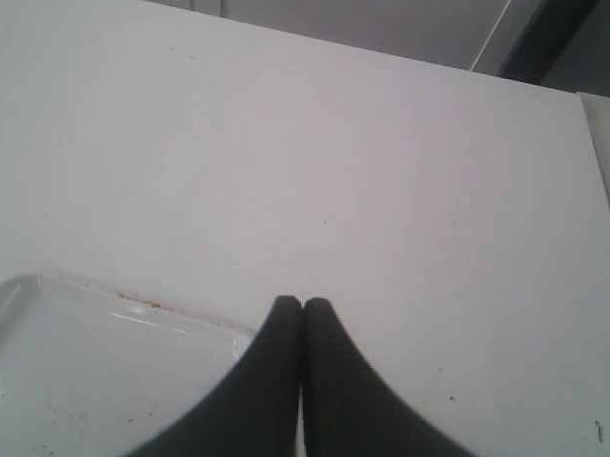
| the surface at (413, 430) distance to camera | 0.07 metres |
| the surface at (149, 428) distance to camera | 0.30 metres |
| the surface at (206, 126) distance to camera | 0.44 metres |
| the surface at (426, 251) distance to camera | 0.40 metres |
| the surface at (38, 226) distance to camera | 0.37 metres |
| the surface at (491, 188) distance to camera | 0.44 metres |
